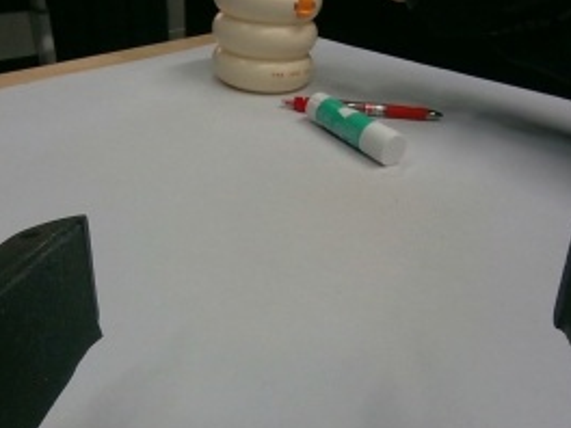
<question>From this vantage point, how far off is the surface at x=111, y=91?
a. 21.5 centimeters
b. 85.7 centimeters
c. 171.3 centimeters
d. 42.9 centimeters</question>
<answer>d</answer>
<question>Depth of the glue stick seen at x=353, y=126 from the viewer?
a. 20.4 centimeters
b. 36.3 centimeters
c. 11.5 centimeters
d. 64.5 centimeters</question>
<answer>b</answer>
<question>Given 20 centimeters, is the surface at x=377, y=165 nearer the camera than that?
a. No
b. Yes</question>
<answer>a</answer>
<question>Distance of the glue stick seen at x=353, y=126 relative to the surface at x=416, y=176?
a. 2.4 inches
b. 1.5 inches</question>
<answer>a</answer>
